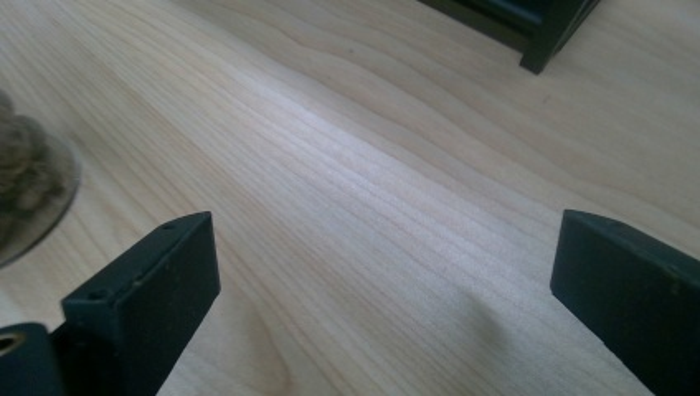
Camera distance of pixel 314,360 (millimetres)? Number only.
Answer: 97
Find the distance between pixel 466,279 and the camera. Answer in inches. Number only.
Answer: 4.3
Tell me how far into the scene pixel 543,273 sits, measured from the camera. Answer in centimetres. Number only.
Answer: 11.0
